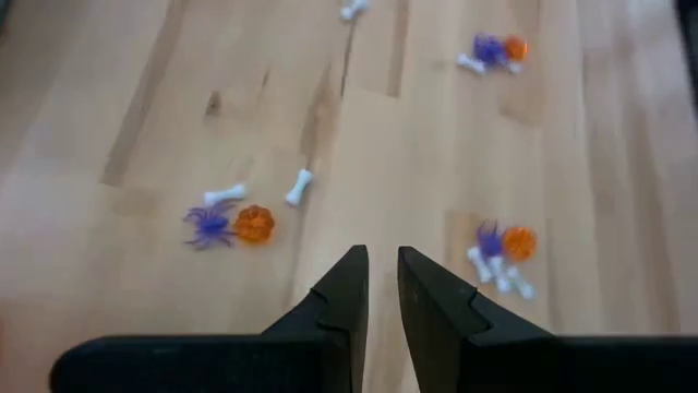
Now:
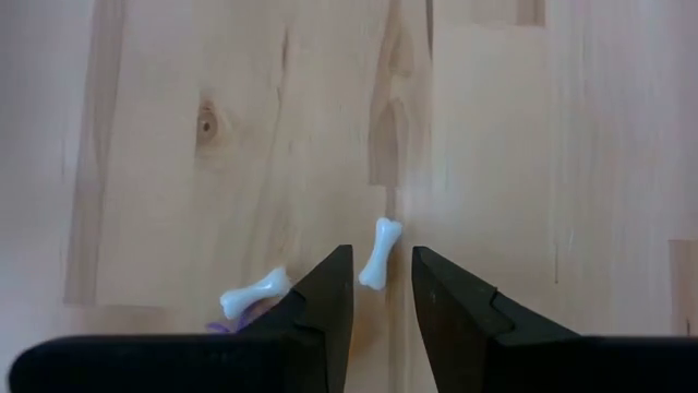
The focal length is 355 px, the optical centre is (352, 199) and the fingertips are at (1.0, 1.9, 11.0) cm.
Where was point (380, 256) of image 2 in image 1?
[299, 188]
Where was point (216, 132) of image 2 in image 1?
[218, 109]
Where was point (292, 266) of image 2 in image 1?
[249, 185]
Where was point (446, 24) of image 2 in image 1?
[351, 87]
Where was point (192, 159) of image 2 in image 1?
[201, 120]
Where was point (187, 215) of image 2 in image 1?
[192, 147]
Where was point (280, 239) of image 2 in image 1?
[245, 170]
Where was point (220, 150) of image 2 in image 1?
[219, 118]
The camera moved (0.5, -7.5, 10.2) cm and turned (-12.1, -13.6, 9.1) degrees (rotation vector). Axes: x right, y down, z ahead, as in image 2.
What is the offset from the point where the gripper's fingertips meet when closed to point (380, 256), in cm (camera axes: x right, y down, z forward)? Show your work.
Match in image 1: (299, 188)
Lens distortion: small
Corrected for the turn = (299, 188) rotated by (12.1, 13.6, -9.1) degrees = (376, 114)
Disparity in y = 114 - 256 = -142 px
Pixels from centre = 114 - 199 = -85 px
Depth = (focal length * move down - pixels from centre * move ahead) / disparity = (355 * (-7.5) - (-85) * 10.2) / (-142) = (-2662.5 - (-867)) / (-142) = -1795.5 / (-142) = 12.6 cm
Right of the camera = (x - centre x) * depth / focal length = (380 - 352) * 12.6 / 355 = 1.0 cm
Down from the camera = (y - centre y) * depth / focal length = (256 - 199) * 12.6 / 355 = 2.0 cm
Offset = (right, down, depth) - fingertips = (1.0, 2.0, 12.6) - (1.0, 1.9, 11.0) = (0.0, 0.1, 1.6) cm
Between the fingers? no
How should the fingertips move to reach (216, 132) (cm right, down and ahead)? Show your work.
Match in image 1: (218, 109)
Lens distortion: small
Corrected for the turn = (218, 109) rotated by (12.1, 13.6, -9.1) degrees = (284, 49)
Disparity in y = 49 - 132 = -83 px
Pixels from centre = 49 - 199 = -150 px
Depth = (focal length * move down - pixels from centre * move ahead) / disparity = (355 * (-7.5) - (-150) * 10.2) / (-83) = (-2662.5 - (-1530)) / (-83) = -1132.5 / (-83) = 13.6 cm
Right of the camera = (x - centre x) * depth / focal length = (216 - 352) * 13.6 / 355 = -5.2 cm
Down from the camera = (y - centre y) * depth / focal length = (132 - 199) * 13.6 / 355 = -2.6 cm
Offset = (right, down, depth) - fingertips = (-5.2, -2.6, 13.6) - (1.0, 1.9, 11.0) = (-6.2, -4.5, 2.6) cm
Between the fingers? no
